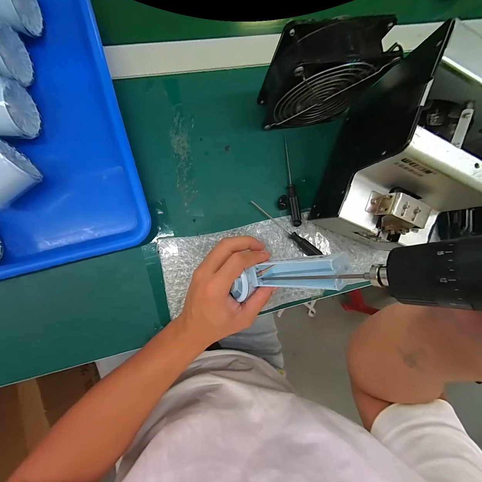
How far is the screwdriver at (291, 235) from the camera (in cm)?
31.2
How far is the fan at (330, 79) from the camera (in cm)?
26.0
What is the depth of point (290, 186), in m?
0.306
